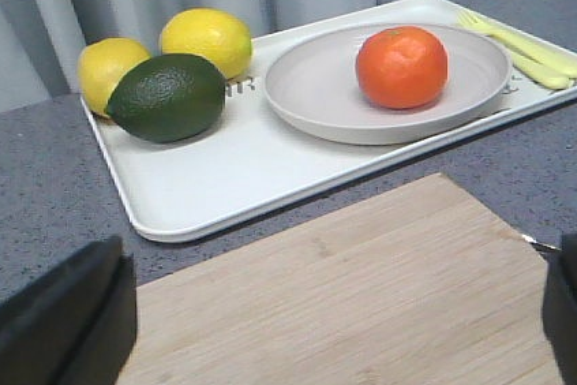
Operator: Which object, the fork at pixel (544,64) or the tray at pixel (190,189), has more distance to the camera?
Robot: It's the fork.
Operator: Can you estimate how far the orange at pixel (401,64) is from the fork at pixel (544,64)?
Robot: My estimate is 145 mm.
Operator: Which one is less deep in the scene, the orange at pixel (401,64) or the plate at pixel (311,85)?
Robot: I'd say the orange.
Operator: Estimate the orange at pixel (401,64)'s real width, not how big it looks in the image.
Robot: Maybe 69 mm.
